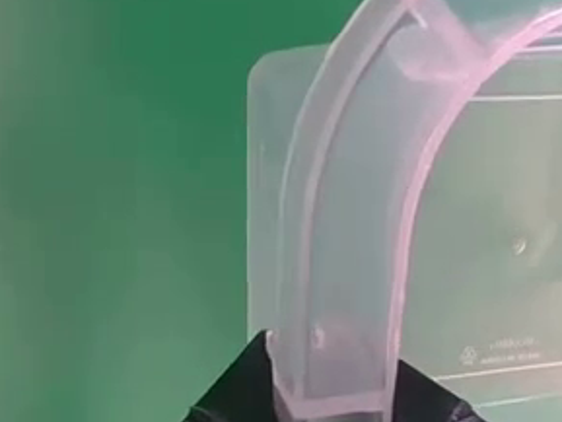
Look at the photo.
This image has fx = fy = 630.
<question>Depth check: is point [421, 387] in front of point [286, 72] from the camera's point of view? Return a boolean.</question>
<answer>true</answer>
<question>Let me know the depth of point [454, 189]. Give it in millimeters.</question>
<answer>About 227 millimeters from the camera.</answer>
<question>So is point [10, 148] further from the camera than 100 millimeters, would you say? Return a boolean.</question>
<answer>true</answer>
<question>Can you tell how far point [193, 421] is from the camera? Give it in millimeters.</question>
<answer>I'd estimate 71 millimeters.</answer>
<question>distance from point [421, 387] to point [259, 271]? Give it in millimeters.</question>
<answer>The distance is about 149 millimeters.</answer>
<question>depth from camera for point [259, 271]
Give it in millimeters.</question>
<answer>226 millimeters, roughly.</answer>
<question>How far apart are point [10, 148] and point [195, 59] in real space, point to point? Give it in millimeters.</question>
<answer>Somewhere around 63 millimeters.</answer>
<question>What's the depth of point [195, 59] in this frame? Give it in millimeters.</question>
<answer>Around 198 millimeters.</answer>
